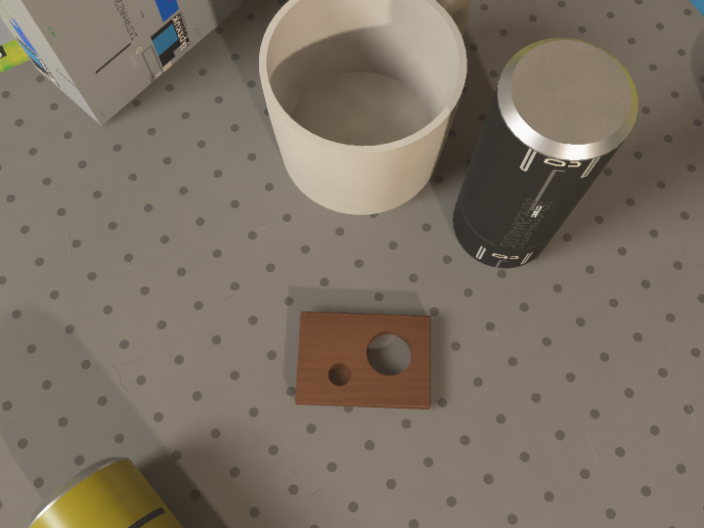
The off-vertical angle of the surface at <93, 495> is 66 deg.
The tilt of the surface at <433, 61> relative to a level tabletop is 88 deg.
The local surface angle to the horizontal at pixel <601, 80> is 0 deg.
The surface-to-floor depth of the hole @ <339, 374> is 6 millimetres.
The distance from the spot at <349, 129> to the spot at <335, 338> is 121 millimetres.
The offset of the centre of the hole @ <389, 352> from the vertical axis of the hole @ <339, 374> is 27 millimetres.
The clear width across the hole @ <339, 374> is 12 millimetres.
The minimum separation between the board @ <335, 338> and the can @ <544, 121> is 41 millimetres.
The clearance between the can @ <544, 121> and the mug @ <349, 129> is 17 millimetres.
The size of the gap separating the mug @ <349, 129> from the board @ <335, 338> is 57 millimetres.
